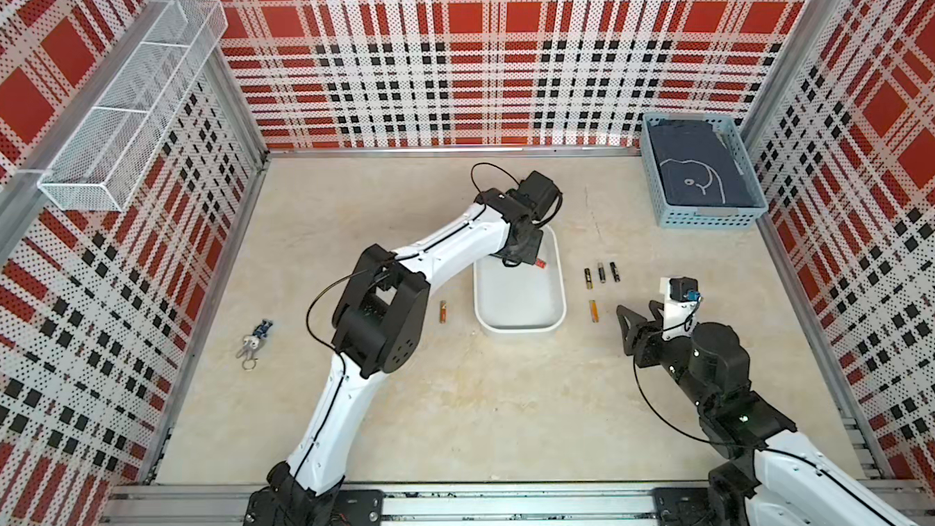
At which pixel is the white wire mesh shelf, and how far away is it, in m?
(99, 169), 0.693 m
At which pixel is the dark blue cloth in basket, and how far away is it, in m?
(696, 167), 1.085 m
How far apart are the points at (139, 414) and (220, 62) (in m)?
0.679
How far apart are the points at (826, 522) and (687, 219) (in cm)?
62.0
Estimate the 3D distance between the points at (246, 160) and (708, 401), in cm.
109.9
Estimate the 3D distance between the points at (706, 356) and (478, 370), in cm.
40.1
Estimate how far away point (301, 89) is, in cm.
115.0
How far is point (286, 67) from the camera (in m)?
1.095
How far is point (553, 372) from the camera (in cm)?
89.7
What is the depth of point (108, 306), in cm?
77.8
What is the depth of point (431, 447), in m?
0.819
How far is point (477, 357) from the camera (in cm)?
91.4
